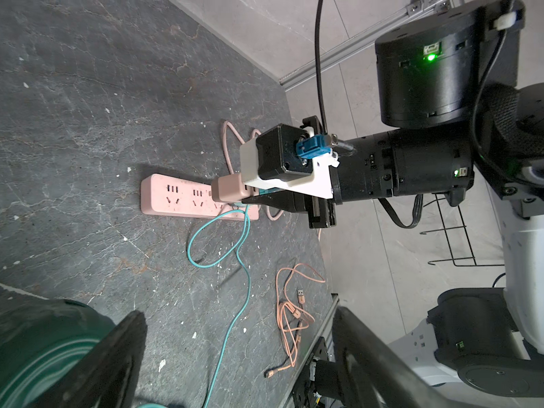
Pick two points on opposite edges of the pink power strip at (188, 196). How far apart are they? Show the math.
Real span ≈ 4.6 cm
Opposite edges: (187, 217), (190, 181)
Apparent span = sqrt((190 - 187)^2 + (217 - 181)^2) = 36 px
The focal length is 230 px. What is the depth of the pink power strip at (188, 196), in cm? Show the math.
Distance from the camera = focal length * real span / apparent span = 230 * 4.6 / 36 = 29.4 cm
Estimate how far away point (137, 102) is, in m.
0.306
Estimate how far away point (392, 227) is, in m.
0.697
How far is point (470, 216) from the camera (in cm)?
59.0
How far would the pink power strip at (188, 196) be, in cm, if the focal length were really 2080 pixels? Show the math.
Distance from the camera = focal length * real span / apparent span = 2080 * 4.6 / 36 = 265.8 cm
